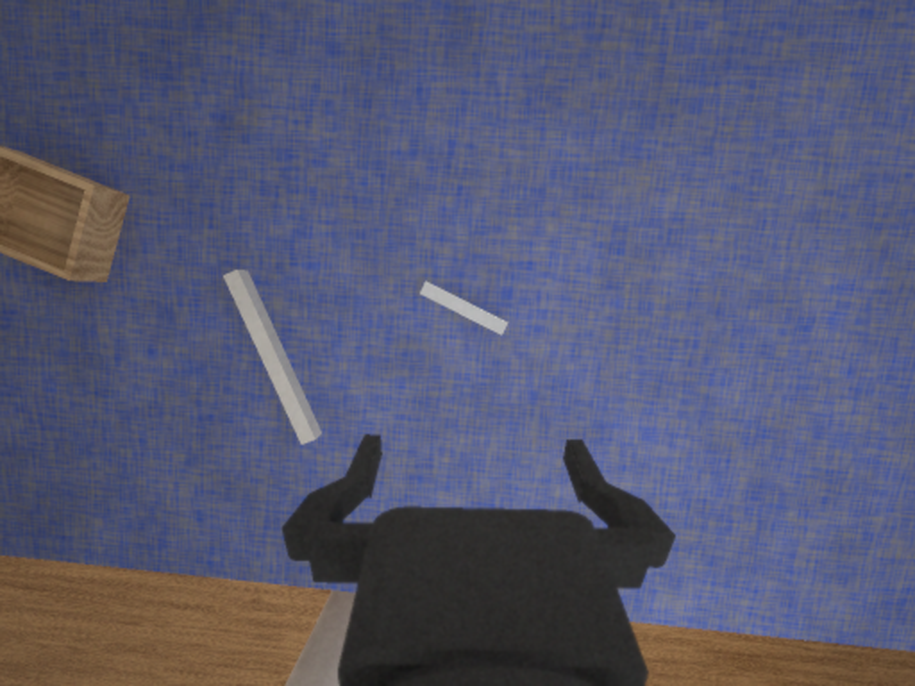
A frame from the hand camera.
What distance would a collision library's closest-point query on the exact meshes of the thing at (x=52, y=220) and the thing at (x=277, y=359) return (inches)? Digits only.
4.6
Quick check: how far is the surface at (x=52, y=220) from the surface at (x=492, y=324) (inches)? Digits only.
16.8
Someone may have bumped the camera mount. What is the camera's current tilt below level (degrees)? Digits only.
83
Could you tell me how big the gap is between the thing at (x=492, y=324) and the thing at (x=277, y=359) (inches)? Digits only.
5.7
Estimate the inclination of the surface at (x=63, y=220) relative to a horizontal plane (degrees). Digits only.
0
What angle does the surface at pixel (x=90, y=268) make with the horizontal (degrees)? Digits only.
90
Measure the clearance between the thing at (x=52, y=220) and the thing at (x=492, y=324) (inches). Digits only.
11.3
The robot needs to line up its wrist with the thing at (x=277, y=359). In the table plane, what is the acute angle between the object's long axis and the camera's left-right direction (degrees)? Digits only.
68
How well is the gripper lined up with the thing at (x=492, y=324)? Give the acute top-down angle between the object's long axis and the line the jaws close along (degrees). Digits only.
25
